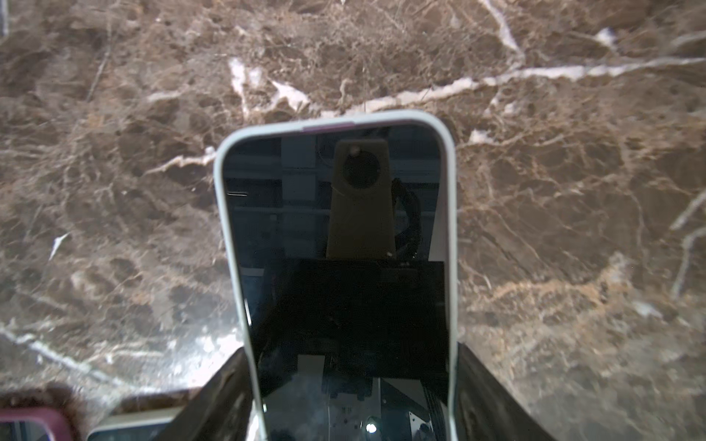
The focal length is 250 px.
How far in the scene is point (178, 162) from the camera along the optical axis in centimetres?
13.1

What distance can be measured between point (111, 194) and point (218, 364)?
106 millimetres

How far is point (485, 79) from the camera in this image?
121 millimetres

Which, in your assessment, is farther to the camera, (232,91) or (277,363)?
(232,91)

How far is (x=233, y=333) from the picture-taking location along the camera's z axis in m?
0.139

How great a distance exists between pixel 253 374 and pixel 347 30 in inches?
5.76

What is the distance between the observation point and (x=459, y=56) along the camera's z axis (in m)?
0.120

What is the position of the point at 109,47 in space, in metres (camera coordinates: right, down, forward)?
(-0.125, -0.083, 0.127)

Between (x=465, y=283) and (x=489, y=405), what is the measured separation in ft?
0.232

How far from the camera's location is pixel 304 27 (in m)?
0.122

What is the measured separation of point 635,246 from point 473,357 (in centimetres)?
11.6

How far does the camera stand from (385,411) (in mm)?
90

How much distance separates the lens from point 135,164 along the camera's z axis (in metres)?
0.132

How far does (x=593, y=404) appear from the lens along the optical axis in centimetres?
13.4

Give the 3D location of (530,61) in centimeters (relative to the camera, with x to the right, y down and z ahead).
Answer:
(8.6, -7.2, 11.9)

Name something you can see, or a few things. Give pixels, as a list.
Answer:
- cased phone (335, 229)
